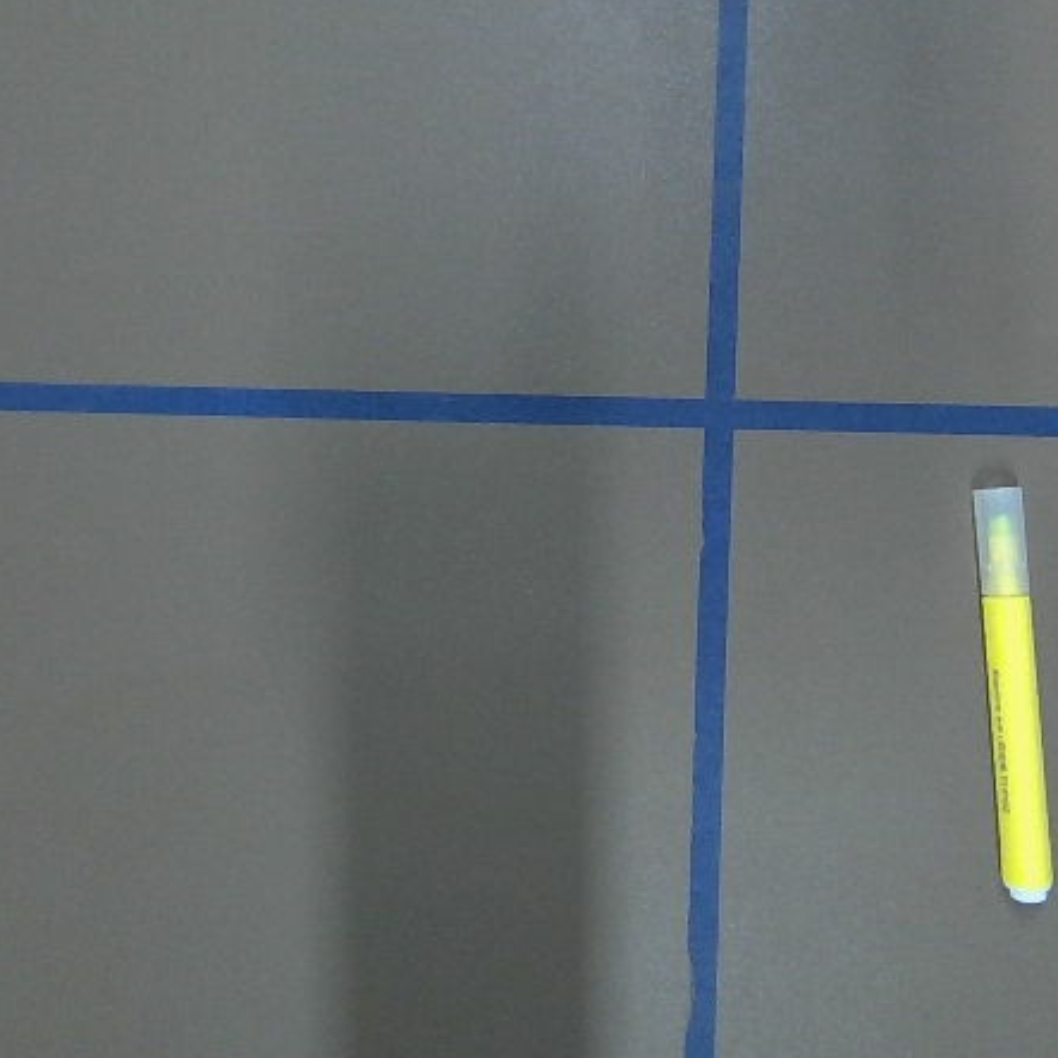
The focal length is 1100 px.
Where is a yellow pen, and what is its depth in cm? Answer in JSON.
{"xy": [997, 507], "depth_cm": 36.3}
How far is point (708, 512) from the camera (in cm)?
37.5
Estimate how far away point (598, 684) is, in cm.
37.5
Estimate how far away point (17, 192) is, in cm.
39.1
